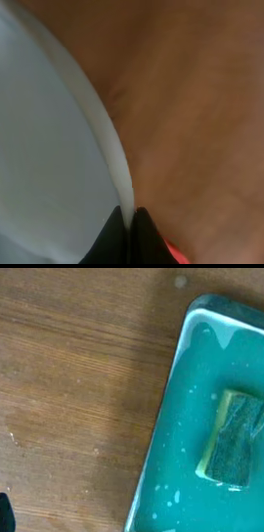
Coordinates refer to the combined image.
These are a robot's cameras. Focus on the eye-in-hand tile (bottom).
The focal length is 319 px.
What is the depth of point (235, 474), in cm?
32.5
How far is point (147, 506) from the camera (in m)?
0.33
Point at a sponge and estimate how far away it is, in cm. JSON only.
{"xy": [235, 437], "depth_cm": 32.9}
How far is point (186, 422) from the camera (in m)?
0.33
